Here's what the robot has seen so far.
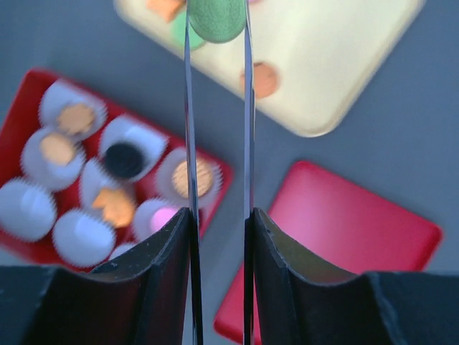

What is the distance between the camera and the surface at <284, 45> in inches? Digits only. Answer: 13.2
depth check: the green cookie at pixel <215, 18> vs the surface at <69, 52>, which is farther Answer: surface at <69, 52>
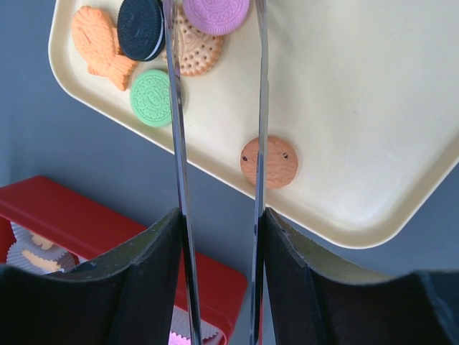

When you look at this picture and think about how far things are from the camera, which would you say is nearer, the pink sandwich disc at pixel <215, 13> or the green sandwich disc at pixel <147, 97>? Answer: pink sandwich disc
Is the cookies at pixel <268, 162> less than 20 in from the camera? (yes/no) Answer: yes
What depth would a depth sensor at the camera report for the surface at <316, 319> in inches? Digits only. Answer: 2.5
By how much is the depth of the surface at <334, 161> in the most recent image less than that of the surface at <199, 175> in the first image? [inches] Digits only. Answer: 5.3
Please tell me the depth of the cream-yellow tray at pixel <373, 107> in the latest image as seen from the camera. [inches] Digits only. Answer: 7.4
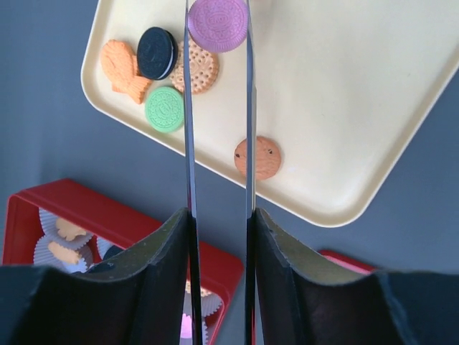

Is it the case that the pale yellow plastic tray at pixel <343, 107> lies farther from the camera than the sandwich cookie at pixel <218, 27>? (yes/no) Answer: yes
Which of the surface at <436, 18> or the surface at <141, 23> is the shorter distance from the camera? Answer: surface at <436, 18>
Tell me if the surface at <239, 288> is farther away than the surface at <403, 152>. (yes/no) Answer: yes
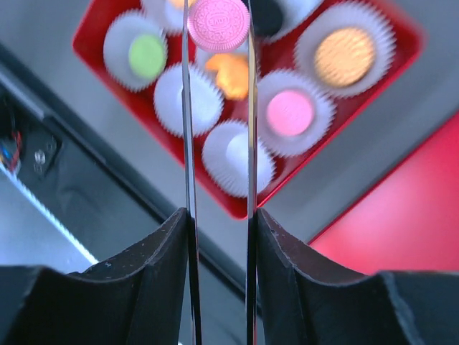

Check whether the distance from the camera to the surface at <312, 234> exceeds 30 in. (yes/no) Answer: no
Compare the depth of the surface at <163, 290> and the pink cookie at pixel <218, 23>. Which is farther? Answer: pink cookie at pixel <218, 23>
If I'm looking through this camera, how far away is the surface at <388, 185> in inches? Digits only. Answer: 10.4
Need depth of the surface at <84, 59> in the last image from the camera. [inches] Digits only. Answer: 11.2
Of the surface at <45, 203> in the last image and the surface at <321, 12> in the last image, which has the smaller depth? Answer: surface at <321, 12> in the last image
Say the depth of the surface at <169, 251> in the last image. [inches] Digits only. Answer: 3.5
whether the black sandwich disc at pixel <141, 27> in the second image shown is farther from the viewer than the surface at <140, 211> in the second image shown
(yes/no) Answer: no
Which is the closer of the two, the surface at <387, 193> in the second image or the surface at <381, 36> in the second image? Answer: surface at <381, 36> in the second image
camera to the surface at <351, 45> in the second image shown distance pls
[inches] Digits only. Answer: 7.1
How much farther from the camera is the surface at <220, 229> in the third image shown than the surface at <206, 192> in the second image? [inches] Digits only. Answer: 2.1
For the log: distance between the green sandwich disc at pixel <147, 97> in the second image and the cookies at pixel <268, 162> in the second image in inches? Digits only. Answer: 4.3
